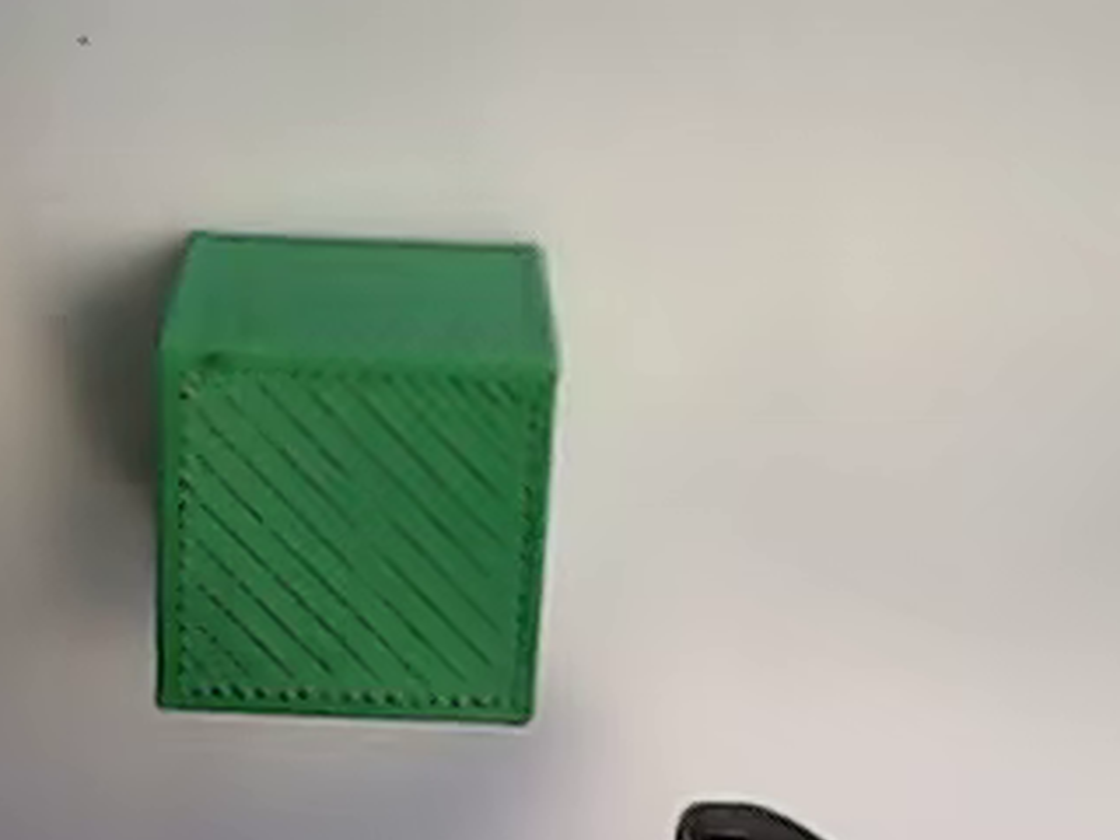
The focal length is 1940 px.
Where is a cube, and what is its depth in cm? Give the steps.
Location: (355, 386)
Edge pixels: (161, 470), (549, 486)
Span in the image = √((549 − 161)² + (486 − 470)²) = 388 px
Physical span ≈ 2.0 cm
Depth = focal length × physical span / span in the image = 1940 × 2.0 / 388 = 10.0 cm
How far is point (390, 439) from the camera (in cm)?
10.0
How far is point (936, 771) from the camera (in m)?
0.133
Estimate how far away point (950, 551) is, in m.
0.127
